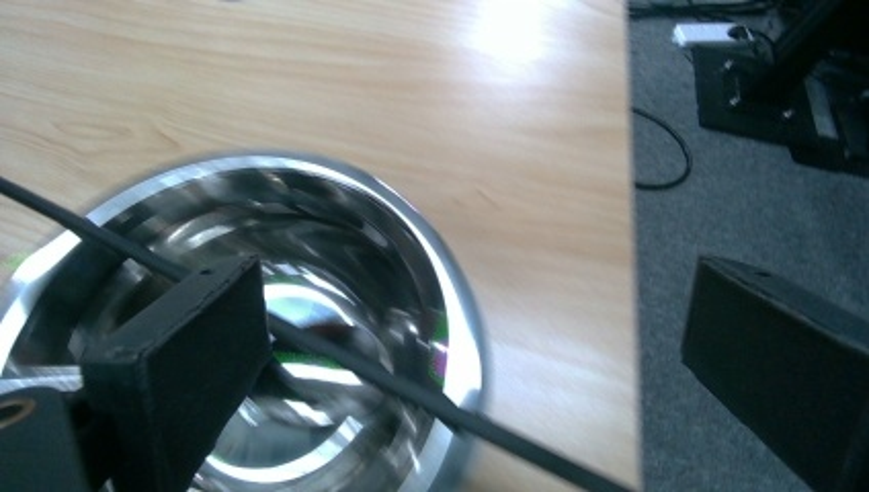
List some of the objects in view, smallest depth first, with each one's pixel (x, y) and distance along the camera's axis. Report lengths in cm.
shiny metal bowl: [345, 259], 17.1 cm
white power strip: [687, 33], 127.2 cm

